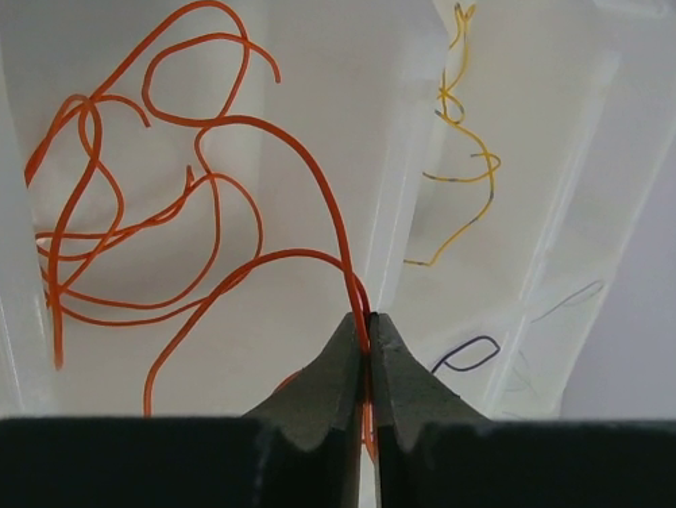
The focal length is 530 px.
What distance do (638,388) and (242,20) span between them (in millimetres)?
578

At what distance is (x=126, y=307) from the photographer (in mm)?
221

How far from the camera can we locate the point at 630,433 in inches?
1.25

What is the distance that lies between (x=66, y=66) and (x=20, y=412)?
10.9 cm

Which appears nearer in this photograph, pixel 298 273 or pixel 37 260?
pixel 37 260

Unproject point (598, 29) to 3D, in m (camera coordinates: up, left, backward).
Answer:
(0.103, -0.120, -0.234)

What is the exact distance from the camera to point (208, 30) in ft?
0.65

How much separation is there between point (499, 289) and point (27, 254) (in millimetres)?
227

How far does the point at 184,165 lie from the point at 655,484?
210 mm

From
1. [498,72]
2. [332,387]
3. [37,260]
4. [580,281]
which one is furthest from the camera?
[580,281]

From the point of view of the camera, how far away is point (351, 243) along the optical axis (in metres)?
0.20

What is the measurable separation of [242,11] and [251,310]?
5.07 inches

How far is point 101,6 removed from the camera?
0.18 meters

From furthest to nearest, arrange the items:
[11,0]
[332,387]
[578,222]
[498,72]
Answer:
1. [578,222]
2. [498,72]
3. [11,0]
4. [332,387]

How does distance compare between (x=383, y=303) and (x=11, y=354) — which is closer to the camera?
(x=11, y=354)

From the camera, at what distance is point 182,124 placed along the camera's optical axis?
210mm

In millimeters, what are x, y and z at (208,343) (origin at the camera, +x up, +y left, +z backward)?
(-41, 58, -244)

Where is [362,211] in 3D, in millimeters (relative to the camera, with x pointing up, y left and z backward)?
(15, -9, -188)

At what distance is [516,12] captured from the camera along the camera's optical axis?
0.25 m

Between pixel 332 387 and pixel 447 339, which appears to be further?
pixel 447 339

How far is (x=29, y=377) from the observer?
0.14 meters

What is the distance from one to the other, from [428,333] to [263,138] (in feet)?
0.38

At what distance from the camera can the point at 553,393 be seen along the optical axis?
420 millimetres
